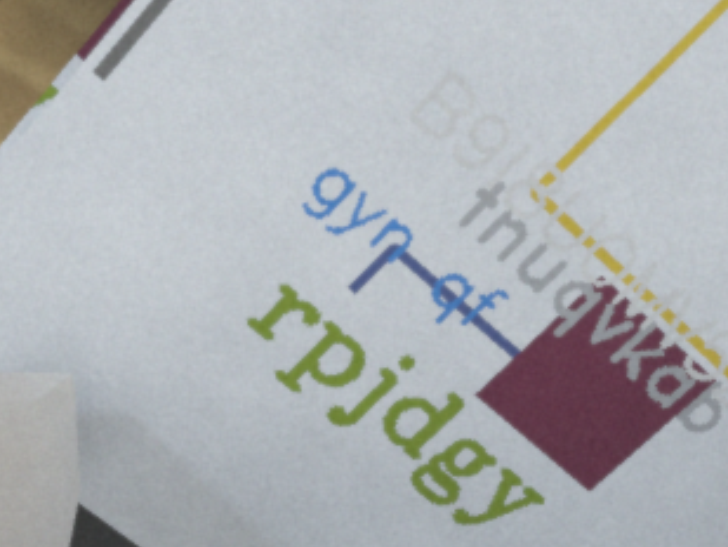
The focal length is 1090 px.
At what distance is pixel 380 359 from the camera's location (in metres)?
0.111

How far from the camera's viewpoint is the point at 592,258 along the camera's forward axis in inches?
4.29

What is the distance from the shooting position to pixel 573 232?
0.108 m

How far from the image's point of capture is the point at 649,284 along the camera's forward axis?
0.110 m

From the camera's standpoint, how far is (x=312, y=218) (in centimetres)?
10.5

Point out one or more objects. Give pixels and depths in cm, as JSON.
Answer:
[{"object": "book", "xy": [472, 281], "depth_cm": 10.9}]

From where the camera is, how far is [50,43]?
0.376 feet

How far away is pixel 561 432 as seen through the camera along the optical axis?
0.116 meters
